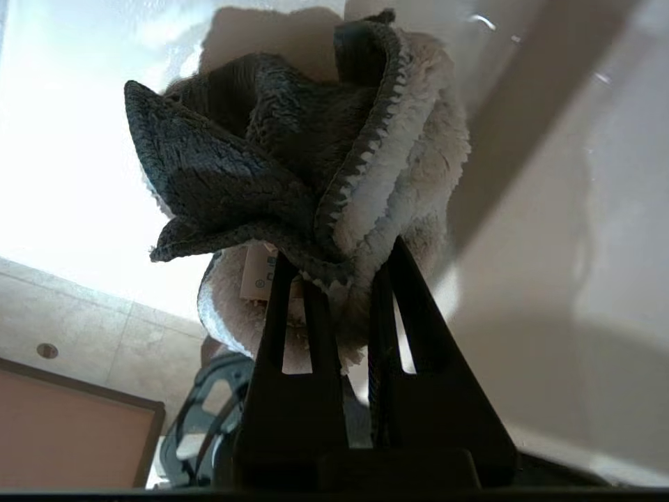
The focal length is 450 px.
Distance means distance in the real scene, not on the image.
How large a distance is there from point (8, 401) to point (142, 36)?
1.473 meters

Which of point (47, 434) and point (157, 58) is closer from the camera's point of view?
point (157, 58)

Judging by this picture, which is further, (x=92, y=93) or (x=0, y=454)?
(x=0, y=454)

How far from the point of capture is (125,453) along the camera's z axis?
1356 millimetres

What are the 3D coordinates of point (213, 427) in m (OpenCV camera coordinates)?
(-0.119, 0.174, 0.435)

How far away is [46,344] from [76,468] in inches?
14.79

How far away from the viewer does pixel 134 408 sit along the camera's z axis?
1454 millimetres

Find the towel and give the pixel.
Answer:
[300,146]

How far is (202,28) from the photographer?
22.2cm

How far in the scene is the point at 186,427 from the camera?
1.449ft

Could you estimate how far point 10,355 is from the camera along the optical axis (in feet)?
4.270

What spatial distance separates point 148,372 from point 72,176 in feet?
4.277

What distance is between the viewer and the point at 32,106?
0.223 meters

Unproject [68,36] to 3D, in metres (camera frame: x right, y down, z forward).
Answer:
(-0.130, -0.105, 0.213)

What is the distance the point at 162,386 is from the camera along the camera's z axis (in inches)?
55.88

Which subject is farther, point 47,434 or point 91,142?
point 47,434

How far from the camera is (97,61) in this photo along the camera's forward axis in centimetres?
22.0
